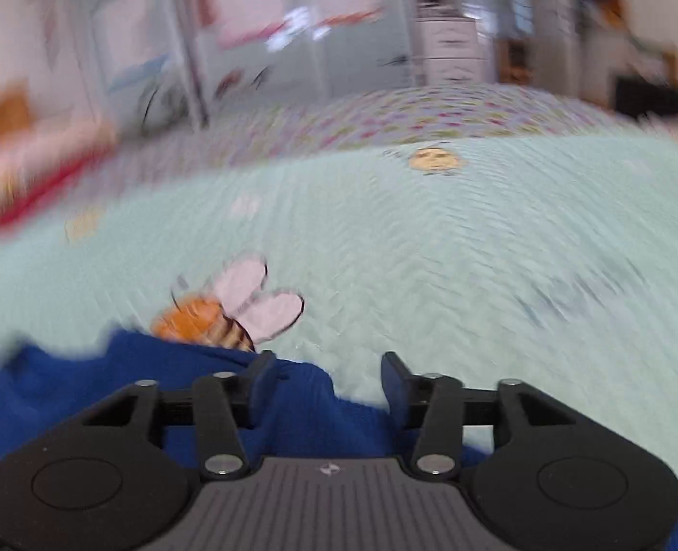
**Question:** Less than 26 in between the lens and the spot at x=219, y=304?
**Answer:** Yes

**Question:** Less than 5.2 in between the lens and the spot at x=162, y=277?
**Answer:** No

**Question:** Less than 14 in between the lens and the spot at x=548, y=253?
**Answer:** Yes

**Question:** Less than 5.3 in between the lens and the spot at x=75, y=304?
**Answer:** No

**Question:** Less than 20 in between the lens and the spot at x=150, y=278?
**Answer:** Yes

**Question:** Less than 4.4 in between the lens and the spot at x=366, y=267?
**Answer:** No

